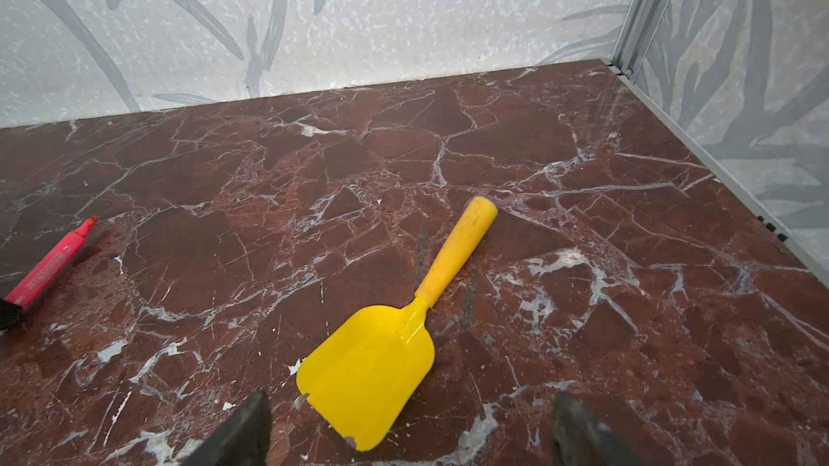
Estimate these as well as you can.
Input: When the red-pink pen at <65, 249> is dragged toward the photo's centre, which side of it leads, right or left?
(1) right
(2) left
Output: (1) right
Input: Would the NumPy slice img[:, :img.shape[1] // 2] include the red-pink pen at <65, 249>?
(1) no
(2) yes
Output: (2) yes
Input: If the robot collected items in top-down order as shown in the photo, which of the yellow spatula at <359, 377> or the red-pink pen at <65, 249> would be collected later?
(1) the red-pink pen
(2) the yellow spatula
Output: (2) the yellow spatula
